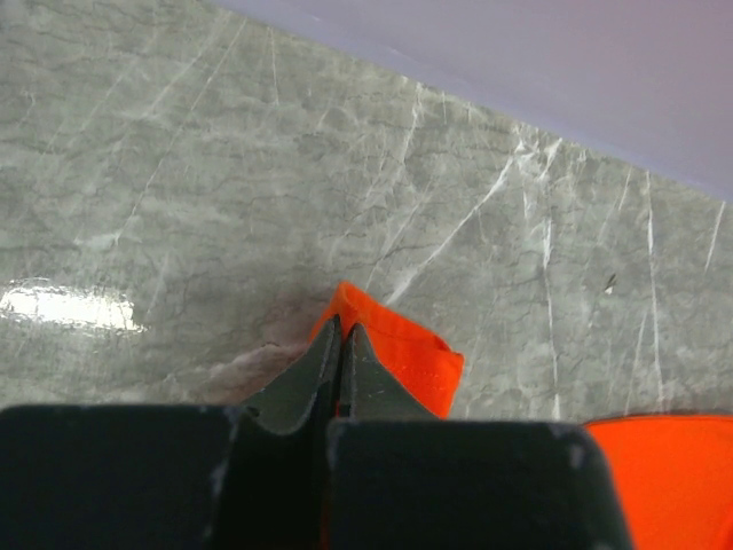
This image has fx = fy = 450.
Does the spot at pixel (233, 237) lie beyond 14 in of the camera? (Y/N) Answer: N.
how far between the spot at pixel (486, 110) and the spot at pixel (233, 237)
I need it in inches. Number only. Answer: 6.7
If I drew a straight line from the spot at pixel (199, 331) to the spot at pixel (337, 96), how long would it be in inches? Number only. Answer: 5.4
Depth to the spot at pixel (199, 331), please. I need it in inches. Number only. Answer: 7.8
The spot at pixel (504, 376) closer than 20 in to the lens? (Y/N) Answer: Y.
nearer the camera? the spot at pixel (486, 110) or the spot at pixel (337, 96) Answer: spot at pixel (337, 96)
